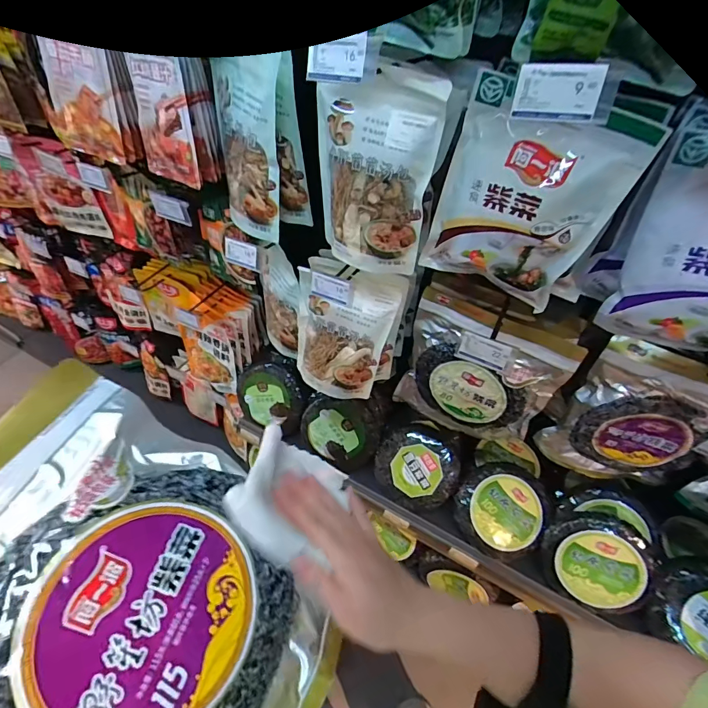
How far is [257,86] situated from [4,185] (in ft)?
3.847

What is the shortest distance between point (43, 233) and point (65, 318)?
1.414 ft

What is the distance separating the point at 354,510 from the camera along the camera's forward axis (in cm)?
40.2

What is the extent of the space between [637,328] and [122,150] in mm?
916

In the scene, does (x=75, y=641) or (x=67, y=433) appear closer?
(x=75, y=641)

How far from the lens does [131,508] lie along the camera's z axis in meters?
0.295

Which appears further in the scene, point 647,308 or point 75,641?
point 647,308

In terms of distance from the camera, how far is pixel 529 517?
3.074 ft

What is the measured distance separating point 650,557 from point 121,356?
181.7 centimetres

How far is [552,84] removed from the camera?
335 millimetres

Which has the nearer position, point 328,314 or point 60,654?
point 60,654

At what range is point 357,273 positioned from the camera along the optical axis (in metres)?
0.704

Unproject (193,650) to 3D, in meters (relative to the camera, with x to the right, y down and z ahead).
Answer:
(-0.110, 0.204, 0.277)

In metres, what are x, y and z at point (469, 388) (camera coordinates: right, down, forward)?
(0.216, 0.065, 0.751)

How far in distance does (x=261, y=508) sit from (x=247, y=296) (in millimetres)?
839

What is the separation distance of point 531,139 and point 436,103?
0.115m

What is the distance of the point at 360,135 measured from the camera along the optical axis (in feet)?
1.727

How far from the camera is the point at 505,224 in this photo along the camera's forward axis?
1.700ft

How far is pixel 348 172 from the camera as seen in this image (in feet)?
1.854

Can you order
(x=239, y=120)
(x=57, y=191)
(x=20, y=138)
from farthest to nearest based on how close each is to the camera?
1. (x=57, y=191)
2. (x=20, y=138)
3. (x=239, y=120)

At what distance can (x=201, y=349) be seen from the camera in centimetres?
112.4

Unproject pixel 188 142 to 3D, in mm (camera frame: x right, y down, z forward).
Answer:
(-271, -347, 658)

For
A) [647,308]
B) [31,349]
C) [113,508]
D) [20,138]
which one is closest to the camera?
[113,508]
